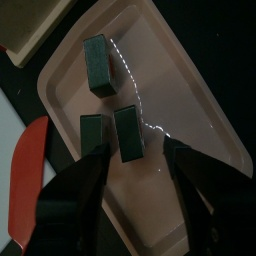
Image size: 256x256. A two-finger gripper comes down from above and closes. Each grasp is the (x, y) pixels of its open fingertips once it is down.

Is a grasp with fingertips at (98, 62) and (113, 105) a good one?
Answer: No

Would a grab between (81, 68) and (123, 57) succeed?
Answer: Yes

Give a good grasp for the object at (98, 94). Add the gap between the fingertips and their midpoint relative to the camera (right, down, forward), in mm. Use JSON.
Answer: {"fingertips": [[84, 79], [123, 67]], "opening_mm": 44, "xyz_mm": [-27, -44, 168]}

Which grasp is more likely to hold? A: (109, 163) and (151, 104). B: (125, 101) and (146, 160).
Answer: B

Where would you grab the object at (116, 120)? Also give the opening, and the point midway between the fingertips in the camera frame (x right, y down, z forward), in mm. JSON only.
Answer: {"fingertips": [[125, 174], [135, 93]], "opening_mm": 65, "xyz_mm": [2, 4, 165]}

